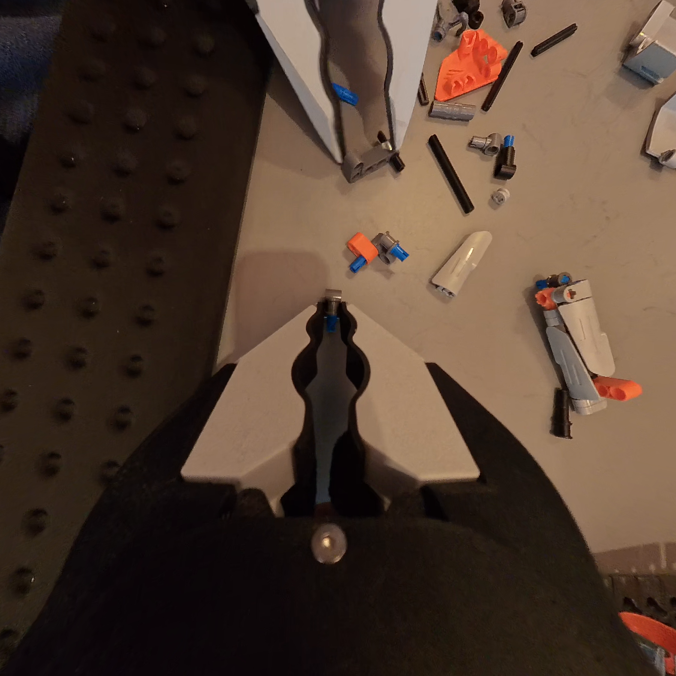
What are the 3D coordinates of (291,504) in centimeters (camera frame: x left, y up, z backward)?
(2.3, -7.9, -14.4)

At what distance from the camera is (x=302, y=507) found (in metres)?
0.14

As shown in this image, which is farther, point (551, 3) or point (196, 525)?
point (551, 3)

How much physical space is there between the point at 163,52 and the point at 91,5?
4.0 centimetres

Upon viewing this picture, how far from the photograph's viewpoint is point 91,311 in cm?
12.6

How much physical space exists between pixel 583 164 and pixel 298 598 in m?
0.24

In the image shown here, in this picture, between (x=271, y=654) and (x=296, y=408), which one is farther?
(x=296, y=408)

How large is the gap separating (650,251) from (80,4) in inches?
12.51

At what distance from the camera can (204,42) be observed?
0.14 metres

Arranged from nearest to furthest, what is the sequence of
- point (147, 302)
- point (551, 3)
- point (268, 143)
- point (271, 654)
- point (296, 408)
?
point (271, 654) → point (296, 408) → point (147, 302) → point (268, 143) → point (551, 3)

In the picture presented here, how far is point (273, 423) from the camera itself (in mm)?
75

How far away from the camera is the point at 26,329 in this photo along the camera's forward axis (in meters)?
0.12

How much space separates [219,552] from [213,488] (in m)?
0.01

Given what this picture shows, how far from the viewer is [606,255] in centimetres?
17.1

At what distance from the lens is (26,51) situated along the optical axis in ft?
0.44

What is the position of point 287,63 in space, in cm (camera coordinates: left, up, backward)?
(2.2, 11.9, -12.9)

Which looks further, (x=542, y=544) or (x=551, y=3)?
(x=551, y=3)

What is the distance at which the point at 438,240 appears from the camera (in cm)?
16.5

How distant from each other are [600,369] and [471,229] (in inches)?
3.65

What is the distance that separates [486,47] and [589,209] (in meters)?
0.11

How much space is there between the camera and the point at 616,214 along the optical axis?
174mm

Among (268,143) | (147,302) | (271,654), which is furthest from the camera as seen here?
(268,143)

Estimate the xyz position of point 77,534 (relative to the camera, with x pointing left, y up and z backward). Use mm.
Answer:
(103, -78, -117)
